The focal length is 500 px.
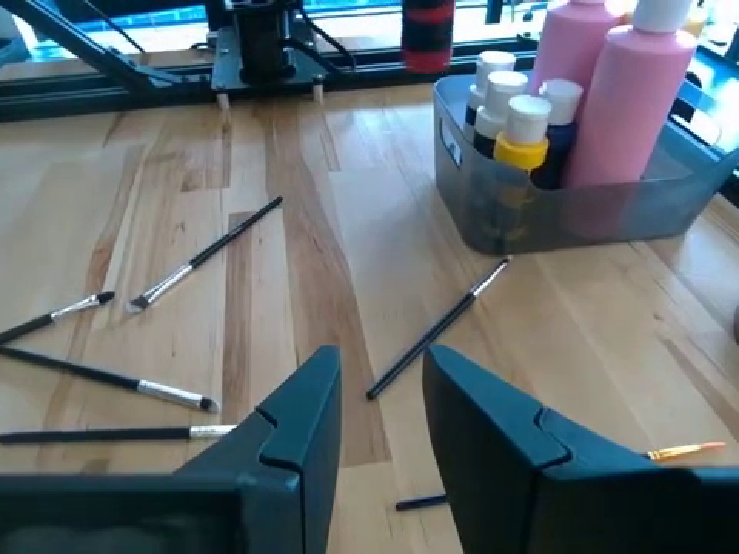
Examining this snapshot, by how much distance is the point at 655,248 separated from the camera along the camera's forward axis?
378 millimetres

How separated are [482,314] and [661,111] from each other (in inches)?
6.48

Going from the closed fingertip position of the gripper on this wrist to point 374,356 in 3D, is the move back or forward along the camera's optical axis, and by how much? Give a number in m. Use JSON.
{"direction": "forward", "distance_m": 0.193}

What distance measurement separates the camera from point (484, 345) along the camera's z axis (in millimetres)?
310

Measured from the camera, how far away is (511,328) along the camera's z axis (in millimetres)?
321

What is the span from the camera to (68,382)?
28.5 centimetres

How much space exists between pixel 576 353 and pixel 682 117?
9.35 inches

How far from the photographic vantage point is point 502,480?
68 mm

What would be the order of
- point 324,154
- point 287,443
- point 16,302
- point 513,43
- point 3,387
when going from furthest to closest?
1. point 513,43
2. point 324,154
3. point 16,302
4. point 3,387
5. point 287,443

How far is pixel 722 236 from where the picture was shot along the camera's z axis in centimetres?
38.8

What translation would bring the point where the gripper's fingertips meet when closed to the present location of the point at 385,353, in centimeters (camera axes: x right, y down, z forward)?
(0.5, 2.8, 19.5)

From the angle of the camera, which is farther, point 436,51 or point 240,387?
point 436,51

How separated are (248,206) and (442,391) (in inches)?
13.79

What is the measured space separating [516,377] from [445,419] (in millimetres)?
218

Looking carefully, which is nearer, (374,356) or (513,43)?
(374,356)

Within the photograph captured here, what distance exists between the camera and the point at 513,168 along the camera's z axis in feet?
1.048

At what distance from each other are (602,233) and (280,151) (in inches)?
11.41

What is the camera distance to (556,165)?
0.355 meters

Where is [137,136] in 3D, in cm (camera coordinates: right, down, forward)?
(-23.9, -14.5, 50.0)

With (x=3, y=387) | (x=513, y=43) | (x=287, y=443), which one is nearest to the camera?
(x=287, y=443)

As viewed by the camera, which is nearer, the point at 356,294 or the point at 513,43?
the point at 356,294

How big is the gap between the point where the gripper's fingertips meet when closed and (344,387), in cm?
18.4

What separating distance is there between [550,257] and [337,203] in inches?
6.73

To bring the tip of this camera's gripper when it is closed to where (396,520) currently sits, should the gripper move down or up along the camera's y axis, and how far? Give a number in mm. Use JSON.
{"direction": "down", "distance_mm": 96}

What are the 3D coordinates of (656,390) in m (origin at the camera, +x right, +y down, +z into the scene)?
(0.161, 0.064, 0.288)

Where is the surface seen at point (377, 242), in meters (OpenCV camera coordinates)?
(0.006, -0.026, 0.381)

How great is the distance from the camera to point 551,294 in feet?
1.124
